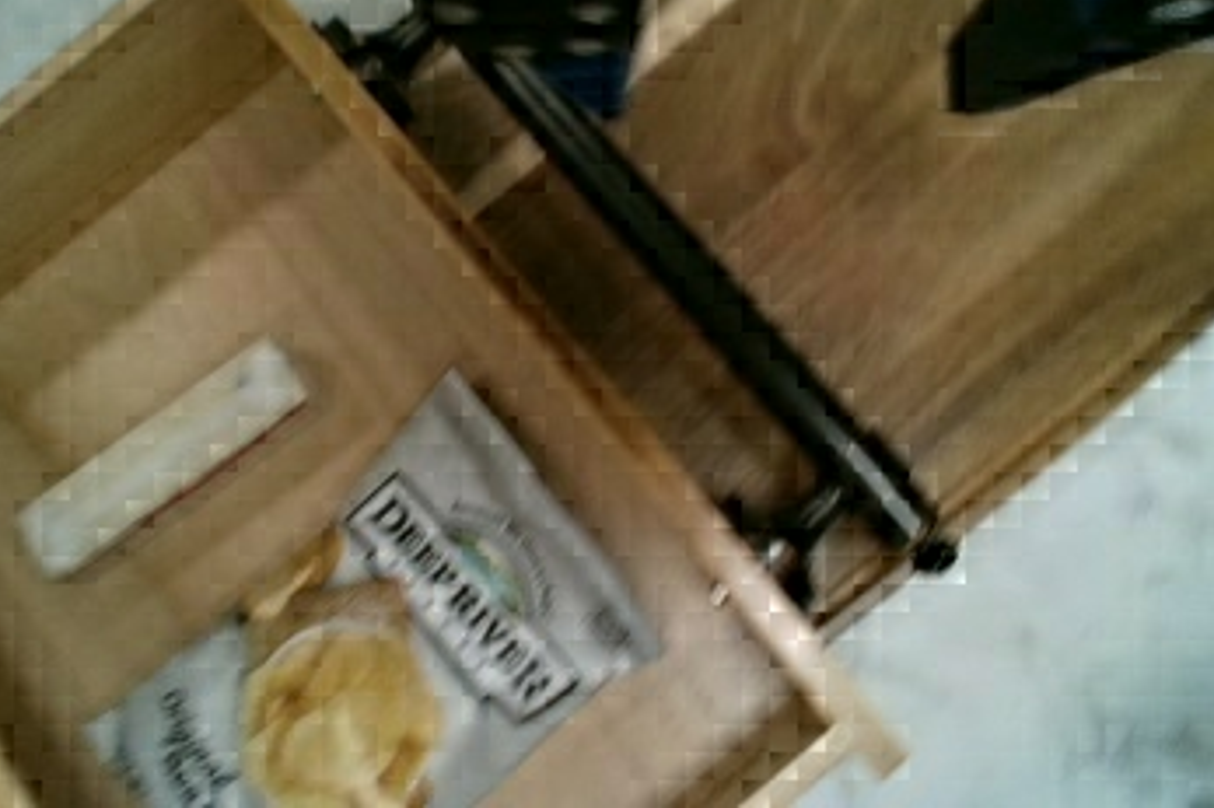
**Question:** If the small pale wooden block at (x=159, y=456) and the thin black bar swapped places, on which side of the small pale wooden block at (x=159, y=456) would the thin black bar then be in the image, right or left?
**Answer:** left

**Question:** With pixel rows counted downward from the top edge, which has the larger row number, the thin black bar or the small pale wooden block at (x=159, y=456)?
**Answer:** the small pale wooden block

